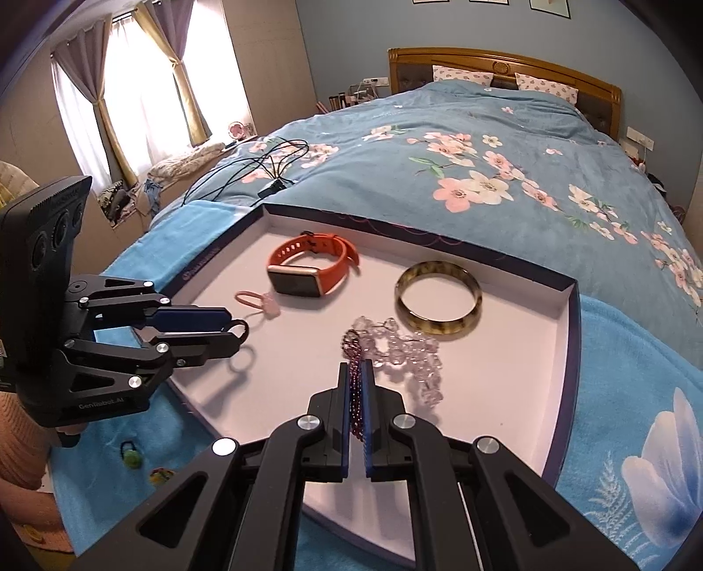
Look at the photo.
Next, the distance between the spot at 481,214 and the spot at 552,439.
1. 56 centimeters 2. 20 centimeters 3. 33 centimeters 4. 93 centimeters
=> 3. 33 centimeters
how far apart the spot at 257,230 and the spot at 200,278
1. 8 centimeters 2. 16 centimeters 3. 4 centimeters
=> 1. 8 centimeters
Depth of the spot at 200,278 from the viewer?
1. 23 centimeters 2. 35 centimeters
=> 1. 23 centimeters
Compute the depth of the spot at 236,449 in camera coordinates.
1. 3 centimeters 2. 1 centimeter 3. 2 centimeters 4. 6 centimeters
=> 4. 6 centimeters
